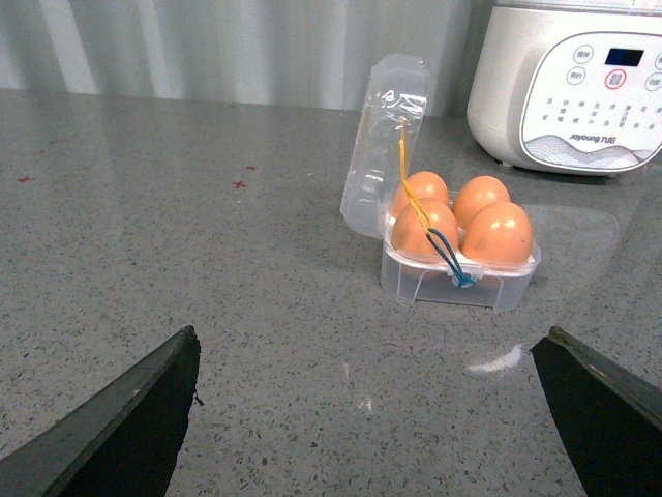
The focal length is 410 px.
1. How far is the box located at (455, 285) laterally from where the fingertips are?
right: 6.9 cm
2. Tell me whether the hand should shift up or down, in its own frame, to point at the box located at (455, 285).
down
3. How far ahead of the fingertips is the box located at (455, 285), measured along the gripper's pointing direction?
13.5 cm
